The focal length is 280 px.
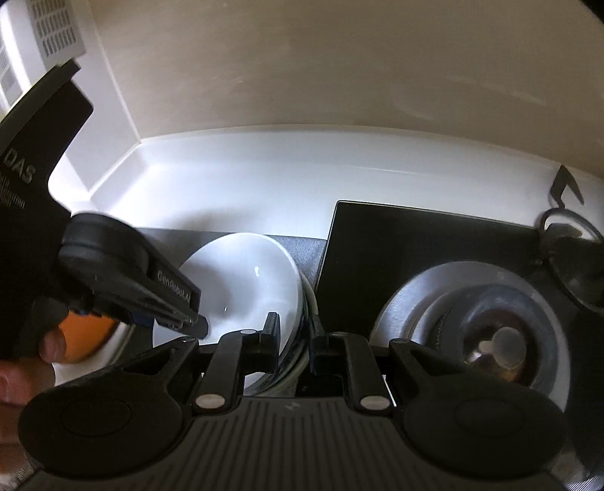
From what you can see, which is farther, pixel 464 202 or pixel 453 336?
pixel 464 202

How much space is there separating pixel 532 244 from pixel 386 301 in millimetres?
199

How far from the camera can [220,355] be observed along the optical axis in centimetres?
7.9

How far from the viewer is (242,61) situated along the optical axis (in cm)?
28.7

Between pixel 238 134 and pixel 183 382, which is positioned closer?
pixel 183 382

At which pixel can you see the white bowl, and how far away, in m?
[245, 280], 0.188 m

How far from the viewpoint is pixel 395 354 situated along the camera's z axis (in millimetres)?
79

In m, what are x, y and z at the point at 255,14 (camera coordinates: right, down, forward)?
(-0.050, -0.275, 0.232)

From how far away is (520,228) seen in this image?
0.835 ft

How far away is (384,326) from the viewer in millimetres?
214

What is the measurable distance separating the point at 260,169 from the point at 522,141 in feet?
1.209

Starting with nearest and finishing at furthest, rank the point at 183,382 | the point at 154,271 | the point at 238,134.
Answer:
the point at 183,382 → the point at 154,271 → the point at 238,134

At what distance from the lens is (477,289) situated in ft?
0.598

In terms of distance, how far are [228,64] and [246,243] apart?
0.267 metres

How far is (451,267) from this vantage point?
237 millimetres

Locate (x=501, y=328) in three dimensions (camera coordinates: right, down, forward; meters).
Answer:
(0.145, 0.053, 0.157)

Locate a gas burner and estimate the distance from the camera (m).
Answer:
[491,340], 0.157 m

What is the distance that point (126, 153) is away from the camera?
39.9 cm

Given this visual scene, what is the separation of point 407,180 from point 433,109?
9.8 cm

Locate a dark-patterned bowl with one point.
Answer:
(298,351)
